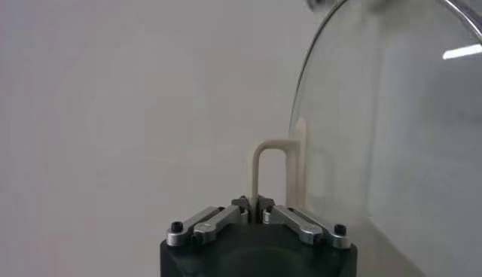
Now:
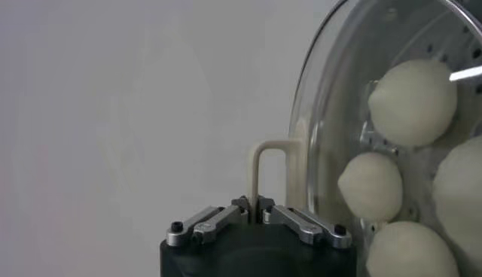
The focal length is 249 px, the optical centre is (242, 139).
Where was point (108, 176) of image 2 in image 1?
[147, 23]
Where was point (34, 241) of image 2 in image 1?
[95, 81]
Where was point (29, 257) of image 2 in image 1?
[93, 94]
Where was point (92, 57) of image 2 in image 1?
out of view
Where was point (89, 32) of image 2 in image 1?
out of view
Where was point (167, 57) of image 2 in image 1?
out of view
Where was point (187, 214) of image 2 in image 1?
[214, 54]
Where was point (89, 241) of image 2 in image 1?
[136, 80]
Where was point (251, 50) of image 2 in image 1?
out of view
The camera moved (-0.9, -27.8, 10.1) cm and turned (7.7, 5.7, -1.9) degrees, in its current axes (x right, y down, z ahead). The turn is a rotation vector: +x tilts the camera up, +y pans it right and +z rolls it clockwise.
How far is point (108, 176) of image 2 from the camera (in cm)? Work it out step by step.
Match in image 1: (147, 23)
Lens distortion: small
With the camera's turn undone = (147, 23) rotated by (-7.7, -5.7, 1.9) degrees = (127, 54)
Disparity in y = 54 − 176 = -122 px
Pixels from centre = 54 − 139 = -85 px
Depth = (focal length × move down − pixels from centre × move ahead) ÷ disparity = (249 × (-27.8) − (-85) × 10.1) ÷ (-122) = (-6922.2 − (-858.5)) ÷ (-122) = -6063.7 ÷ (-122) = 49.7 cm
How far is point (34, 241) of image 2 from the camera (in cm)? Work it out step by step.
Match in image 1: (95, 81)
Lens distortion: small
With the camera's turn undone = (95, 81) rotated by (-7.7, -5.7, 1.9) degrees = (65, 107)
Disparity in y = 107 − 241 = -134 px
Pixels from centre = 107 − 139 = -32 px
Depth = (focal length × move down − pixels from centre × move ahead) ÷ disparity = (249 × (-27.8) − (-32) × 10.1) ÷ (-134) = (-6922.2 − (-323.2)) ÷ (-134) = -6599 ÷ (-134) = 49.2 cm
